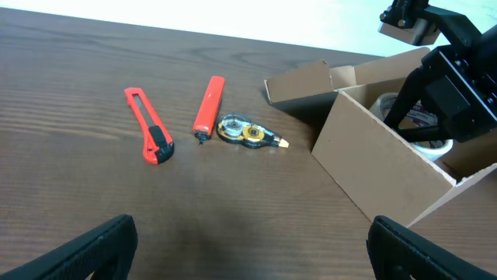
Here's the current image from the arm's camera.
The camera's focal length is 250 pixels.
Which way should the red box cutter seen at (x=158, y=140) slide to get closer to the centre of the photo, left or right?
right
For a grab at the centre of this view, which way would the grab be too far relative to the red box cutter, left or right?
right
